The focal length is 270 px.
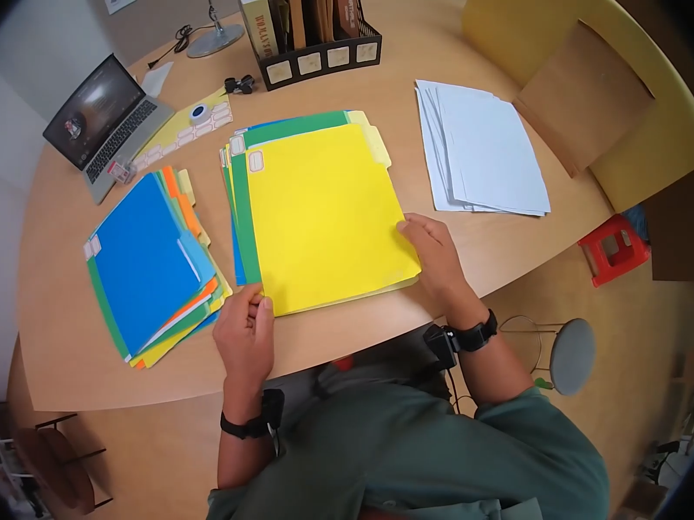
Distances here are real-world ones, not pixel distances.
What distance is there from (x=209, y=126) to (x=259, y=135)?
0.155m

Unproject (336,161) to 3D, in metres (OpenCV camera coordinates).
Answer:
(-0.016, -0.159, 0.411)

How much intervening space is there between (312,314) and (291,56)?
1.657 feet

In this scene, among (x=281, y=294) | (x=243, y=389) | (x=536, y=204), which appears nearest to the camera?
(x=243, y=389)

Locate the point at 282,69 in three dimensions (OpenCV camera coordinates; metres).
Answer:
(-0.132, -0.406, 0.447)

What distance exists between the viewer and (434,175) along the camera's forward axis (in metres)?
0.432

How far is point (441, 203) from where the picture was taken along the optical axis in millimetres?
422

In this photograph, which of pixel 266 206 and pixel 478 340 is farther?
pixel 266 206

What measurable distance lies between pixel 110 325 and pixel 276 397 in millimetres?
350

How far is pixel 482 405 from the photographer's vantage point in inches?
13.15

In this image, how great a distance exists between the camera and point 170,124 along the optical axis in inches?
18.67

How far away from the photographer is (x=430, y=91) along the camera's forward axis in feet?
1.577

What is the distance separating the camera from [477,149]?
44.0cm

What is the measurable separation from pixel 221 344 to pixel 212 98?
0.556 metres

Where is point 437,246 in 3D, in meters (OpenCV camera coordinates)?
(0.111, -0.017, 0.315)

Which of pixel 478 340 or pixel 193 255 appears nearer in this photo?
pixel 478 340

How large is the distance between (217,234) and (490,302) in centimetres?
117.8

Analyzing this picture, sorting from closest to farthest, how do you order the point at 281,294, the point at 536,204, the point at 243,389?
the point at 243,389
the point at 281,294
the point at 536,204

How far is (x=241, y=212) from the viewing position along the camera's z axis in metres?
0.403

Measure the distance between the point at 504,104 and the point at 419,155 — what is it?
1.073 ft

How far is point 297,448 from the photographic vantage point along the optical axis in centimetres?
28.9

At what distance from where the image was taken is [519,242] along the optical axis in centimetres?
41.9

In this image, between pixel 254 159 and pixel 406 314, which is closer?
pixel 406 314
